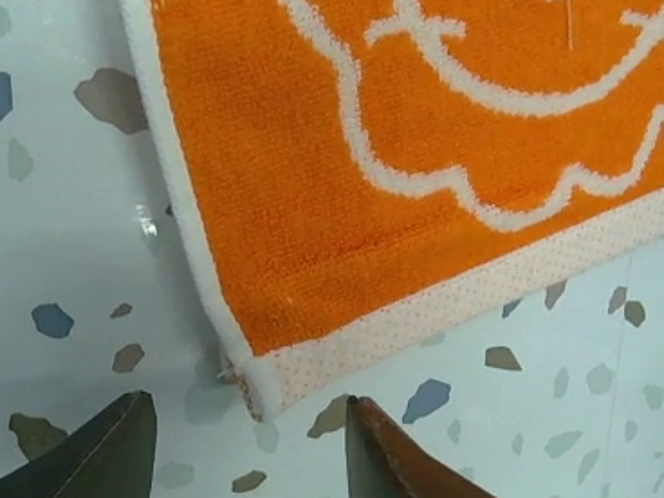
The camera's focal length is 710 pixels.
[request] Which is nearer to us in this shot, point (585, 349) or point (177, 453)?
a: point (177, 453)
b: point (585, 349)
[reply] a
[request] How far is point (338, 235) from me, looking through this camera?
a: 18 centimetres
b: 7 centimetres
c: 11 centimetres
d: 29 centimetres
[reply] a
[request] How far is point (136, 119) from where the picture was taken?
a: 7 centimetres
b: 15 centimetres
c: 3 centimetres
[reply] b
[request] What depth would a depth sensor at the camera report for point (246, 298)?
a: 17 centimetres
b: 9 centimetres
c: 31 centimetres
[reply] a
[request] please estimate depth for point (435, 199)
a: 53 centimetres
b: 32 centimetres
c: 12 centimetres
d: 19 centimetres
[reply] d
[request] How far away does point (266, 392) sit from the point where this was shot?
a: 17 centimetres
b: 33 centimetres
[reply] a
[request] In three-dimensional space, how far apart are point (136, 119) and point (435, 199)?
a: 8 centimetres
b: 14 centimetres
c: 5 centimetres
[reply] a
